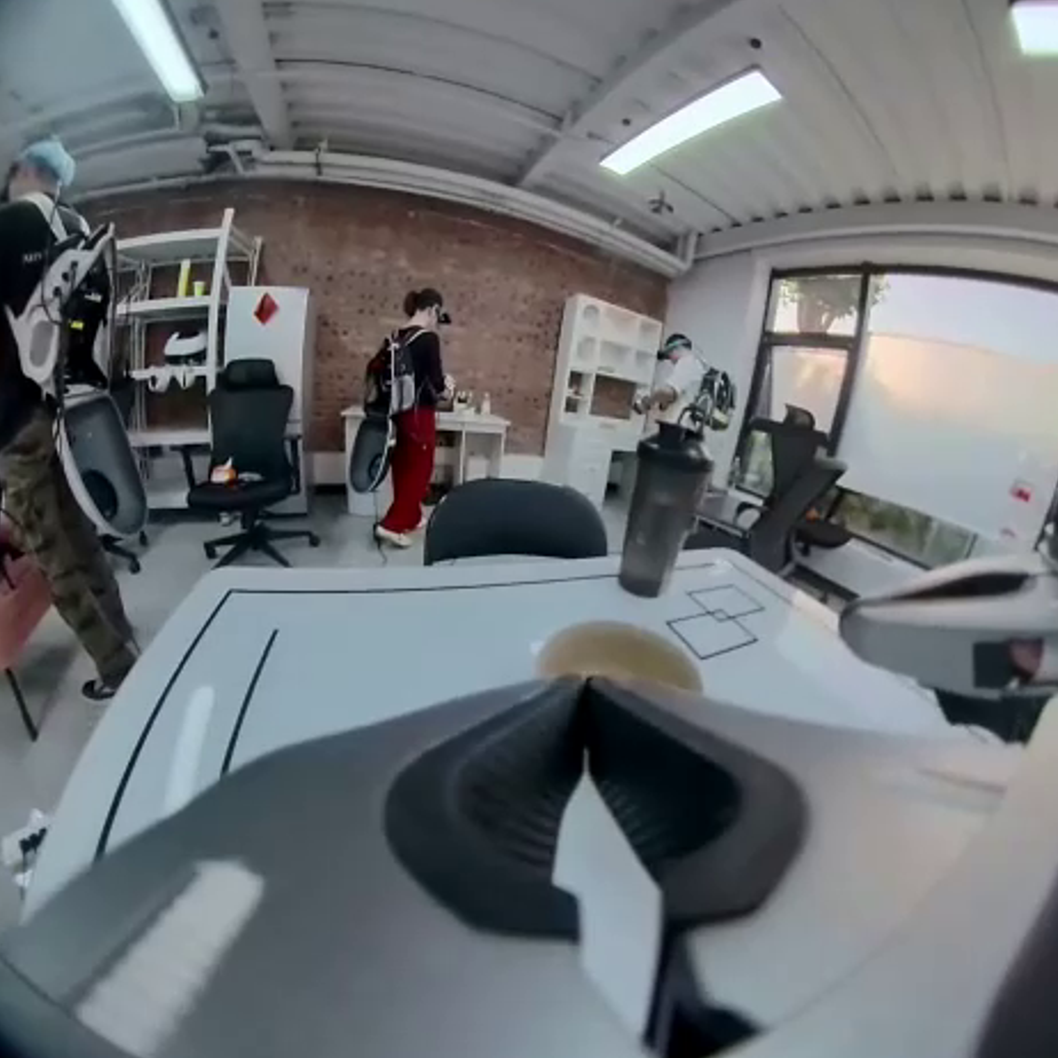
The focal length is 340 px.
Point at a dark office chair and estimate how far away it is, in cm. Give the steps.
Location: (516, 525)
Edge pixels: (427, 522), (599, 515)
Size in pixels = √((599 - 427)² + (522 - 515)²) = 172 px
Physical size ≈ 42.2 cm
Depth = focal length · physical size / size in pixels = 340 · 42.2 / 172 = 83.4 cm
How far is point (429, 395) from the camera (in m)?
1.818
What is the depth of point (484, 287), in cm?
270.2
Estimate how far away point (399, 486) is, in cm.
195.7
